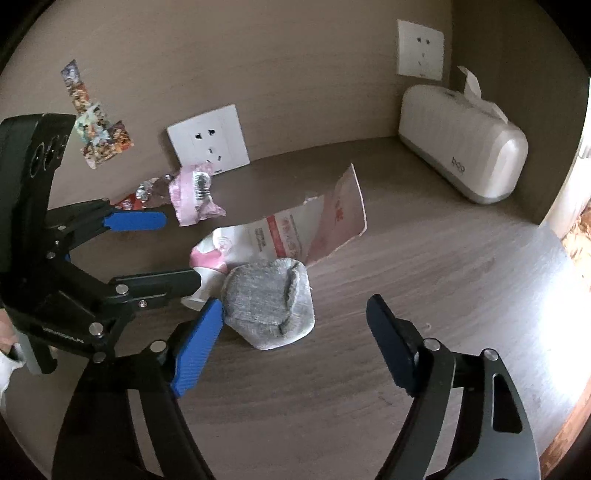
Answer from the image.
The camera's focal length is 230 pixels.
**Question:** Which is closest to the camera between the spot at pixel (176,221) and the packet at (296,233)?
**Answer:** packet at (296,233)

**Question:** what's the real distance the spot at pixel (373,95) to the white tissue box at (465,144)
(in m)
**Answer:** 0.139

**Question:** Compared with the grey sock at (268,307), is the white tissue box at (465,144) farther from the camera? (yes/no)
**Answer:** yes

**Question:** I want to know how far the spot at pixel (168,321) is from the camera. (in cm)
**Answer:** 14.9

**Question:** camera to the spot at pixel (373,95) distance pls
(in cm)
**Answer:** 23.9

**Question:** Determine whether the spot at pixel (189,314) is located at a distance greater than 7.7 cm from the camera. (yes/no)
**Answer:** yes

